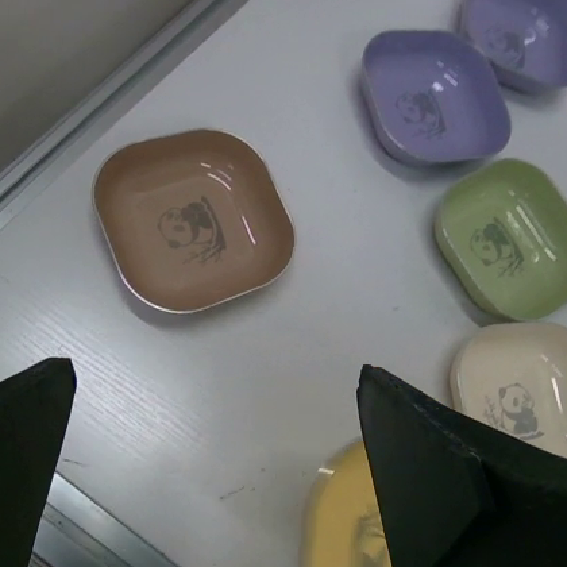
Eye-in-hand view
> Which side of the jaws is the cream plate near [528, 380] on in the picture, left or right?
right
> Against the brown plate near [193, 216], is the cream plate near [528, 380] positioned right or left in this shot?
right
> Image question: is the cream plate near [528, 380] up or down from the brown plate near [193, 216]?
down
